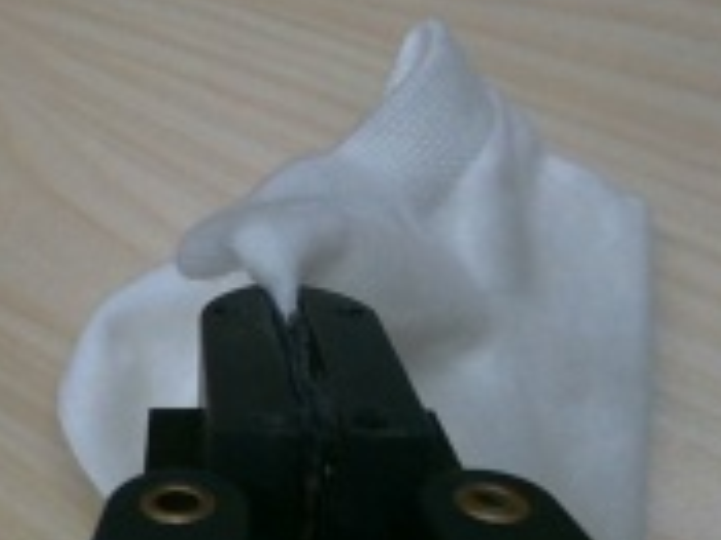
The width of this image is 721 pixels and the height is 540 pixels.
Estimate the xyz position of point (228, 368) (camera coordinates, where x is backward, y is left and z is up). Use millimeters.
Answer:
(-87, 13, -10)

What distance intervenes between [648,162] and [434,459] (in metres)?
0.133

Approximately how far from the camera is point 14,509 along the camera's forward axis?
15.9 centimetres

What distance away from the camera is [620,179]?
0.193m

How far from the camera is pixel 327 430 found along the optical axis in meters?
0.079

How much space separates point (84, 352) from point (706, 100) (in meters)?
0.139

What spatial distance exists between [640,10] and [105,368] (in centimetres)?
14.4

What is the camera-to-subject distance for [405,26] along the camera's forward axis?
21.8 centimetres

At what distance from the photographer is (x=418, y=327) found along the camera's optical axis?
0.148 metres

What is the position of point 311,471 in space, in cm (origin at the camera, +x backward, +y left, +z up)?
(-8.0, 0.5, -1.8)

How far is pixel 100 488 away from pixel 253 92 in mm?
99

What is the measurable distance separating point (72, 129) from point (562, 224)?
0.112m

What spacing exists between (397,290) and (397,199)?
2.4cm

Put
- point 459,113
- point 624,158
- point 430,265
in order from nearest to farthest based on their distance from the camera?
point 430,265, point 459,113, point 624,158

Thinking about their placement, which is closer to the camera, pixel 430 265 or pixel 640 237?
pixel 430 265

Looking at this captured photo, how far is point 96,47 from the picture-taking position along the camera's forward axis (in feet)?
0.722

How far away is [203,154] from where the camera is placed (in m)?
0.201

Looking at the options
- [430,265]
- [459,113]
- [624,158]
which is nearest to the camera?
[430,265]

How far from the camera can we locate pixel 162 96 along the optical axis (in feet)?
0.692

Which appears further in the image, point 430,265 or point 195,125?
point 195,125

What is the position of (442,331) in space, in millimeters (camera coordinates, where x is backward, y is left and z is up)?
(-154, -13, -10)

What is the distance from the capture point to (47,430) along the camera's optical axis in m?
0.167

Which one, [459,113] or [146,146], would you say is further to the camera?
[146,146]
